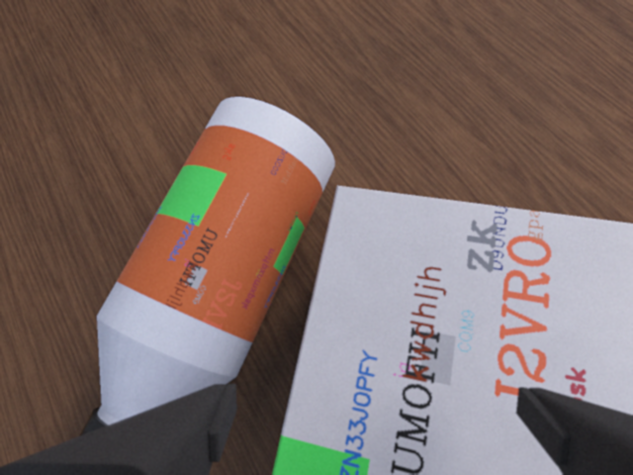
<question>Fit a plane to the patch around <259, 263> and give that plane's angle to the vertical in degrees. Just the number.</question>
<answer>31</answer>
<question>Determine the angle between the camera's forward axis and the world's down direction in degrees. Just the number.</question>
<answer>22</answer>
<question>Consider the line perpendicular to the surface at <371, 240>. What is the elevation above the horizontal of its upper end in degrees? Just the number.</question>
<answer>90</answer>
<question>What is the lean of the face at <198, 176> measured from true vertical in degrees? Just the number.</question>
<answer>75</answer>
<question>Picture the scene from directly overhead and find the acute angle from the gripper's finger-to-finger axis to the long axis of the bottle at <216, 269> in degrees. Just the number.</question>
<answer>67</answer>
